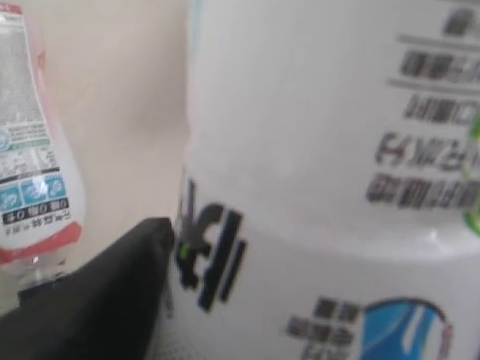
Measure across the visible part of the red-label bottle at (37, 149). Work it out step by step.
Actual size ~ 14.5 cm
Edge pixels: (37, 281), (38, 50)
Size in the image = sqrt((38 - 37)**2 + (281 - 50)**2) = 231 px
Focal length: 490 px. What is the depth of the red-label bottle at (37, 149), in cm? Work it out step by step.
Depth = focal length * actual size / size in the image = 490 * 14.5 / 231 = 30.8 cm
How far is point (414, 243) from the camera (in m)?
0.06
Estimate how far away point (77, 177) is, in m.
0.31
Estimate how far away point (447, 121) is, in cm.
5.9
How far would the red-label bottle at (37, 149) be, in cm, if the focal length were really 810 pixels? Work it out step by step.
Depth = focal length * actual size / size in the image = 810 * 14.5 / 231 = 50.8 cm
